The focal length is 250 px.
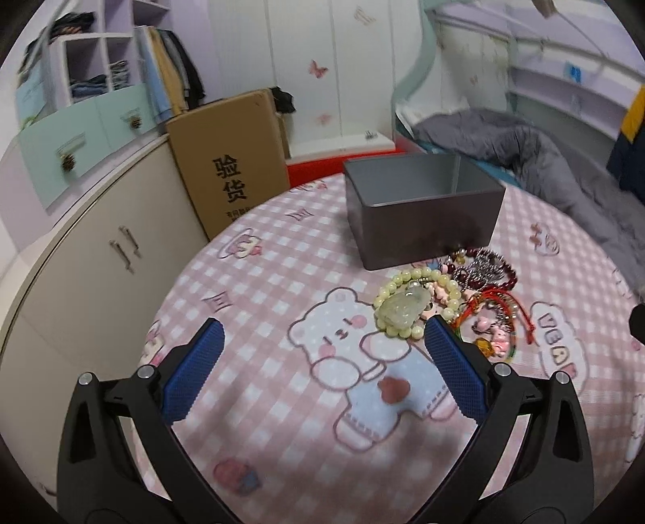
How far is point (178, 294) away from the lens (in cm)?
22.3

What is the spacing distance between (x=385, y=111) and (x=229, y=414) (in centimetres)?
182.0

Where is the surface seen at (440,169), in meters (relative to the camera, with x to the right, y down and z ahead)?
(0.136, -0.094, 0.259)

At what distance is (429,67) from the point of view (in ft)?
4.209

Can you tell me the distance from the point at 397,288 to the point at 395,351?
2.21 inches

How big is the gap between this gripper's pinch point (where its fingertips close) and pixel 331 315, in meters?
0.063

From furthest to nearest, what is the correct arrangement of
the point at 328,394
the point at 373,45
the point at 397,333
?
the point at 373,45 → the point at 397,333 → the point at 328,394

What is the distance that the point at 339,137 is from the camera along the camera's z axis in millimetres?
1567

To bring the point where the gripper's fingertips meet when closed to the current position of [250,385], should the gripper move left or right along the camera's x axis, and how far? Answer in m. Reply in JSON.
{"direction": "left", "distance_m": 0.052}

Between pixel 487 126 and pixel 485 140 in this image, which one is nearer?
pixel 485 140

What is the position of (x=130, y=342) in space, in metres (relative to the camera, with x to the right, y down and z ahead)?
(-0.542, 0.260, 0.498)

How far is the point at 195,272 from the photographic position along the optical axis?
245 millimetres

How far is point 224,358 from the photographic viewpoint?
168mm

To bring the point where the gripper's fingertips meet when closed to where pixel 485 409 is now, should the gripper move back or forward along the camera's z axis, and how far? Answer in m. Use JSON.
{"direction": "back", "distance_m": 0.078}

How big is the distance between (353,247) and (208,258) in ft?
0.525

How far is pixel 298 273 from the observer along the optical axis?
22.9 centimetres

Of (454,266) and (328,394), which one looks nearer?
(328,394)

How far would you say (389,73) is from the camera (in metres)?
1.334

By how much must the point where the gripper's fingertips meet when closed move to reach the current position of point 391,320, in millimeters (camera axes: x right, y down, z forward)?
(48, 16, 39)

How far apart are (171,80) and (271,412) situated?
1.324m

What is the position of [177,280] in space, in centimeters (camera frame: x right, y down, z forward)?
(-16.2, 3.5, 23.9)

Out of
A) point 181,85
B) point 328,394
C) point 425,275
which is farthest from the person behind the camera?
point 181,85

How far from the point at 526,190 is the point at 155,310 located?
147.8 centimetres

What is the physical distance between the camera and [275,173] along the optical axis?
3.334 ft

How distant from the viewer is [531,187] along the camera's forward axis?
2.323 feet

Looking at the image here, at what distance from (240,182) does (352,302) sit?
3.120 ft
